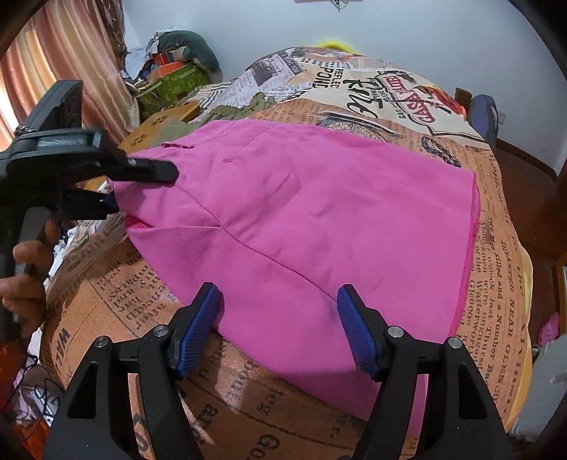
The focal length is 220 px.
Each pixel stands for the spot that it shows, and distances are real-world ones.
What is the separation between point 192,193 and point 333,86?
505 millimetres

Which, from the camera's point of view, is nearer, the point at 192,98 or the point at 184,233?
the point at 184,233

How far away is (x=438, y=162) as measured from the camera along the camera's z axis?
0.195m

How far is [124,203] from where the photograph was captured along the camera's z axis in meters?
0.151

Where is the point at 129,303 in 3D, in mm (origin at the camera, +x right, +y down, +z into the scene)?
(-92, 43, 109)

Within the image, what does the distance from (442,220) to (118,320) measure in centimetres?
24.1

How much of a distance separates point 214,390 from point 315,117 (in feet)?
1.022

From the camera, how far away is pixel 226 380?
0.268 feet

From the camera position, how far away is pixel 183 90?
124.4cm

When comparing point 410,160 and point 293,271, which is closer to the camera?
point 293,271

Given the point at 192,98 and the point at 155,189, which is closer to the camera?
the point at 155,189

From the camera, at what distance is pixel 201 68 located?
1276 mm

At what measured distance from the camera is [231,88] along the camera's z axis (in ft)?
1.923

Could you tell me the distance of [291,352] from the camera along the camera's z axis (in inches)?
3.76

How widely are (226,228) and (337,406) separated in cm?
12.6

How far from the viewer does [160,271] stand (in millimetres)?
131

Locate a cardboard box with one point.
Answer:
(160,124)

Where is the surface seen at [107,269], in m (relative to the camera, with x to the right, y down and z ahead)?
(-0.130, 0.027, 0.129)
